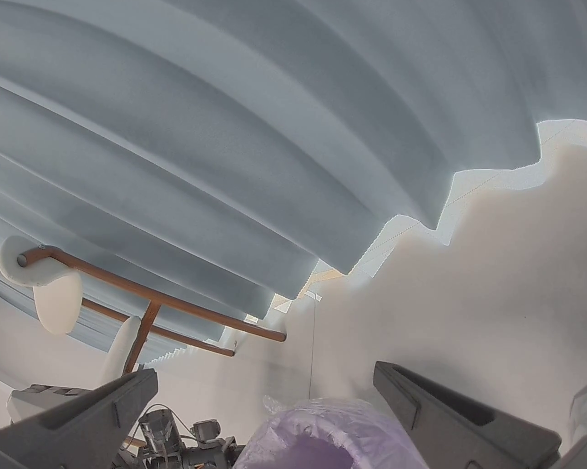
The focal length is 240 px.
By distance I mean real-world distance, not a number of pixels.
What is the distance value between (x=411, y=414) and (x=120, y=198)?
1.931 ft

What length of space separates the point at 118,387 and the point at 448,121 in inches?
18.90

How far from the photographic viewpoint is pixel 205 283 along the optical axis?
0.67m

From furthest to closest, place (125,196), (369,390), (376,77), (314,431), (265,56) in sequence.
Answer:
1. (125,196)
2. (369,390)
3. (376,77)
4. (265,56)
5. (314,431)

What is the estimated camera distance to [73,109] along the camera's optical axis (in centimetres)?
26.6

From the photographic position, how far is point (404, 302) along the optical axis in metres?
0.43

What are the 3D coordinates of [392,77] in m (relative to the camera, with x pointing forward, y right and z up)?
(0.312, 0.152, 0.235)

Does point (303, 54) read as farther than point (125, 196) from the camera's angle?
No

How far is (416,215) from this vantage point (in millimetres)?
414

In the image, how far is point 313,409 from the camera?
0.20 m

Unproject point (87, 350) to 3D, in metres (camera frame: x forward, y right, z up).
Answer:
(2.333, -2.883, -1.579)

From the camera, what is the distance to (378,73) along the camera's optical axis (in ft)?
1.03

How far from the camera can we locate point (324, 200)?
465 mm

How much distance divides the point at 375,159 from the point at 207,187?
0.27 metres

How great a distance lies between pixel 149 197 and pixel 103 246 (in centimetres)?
25.2

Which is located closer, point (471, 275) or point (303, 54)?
point (303, 54)

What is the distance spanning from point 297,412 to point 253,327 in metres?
0.44

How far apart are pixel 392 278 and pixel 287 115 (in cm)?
37.7

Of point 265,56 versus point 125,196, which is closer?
point 265,56

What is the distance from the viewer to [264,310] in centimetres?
75.3

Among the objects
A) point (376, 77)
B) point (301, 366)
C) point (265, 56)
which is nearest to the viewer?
point (265, 56)

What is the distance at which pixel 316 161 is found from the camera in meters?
0.43

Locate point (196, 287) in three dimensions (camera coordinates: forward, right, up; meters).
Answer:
(0.655, -0.288, -0.155)
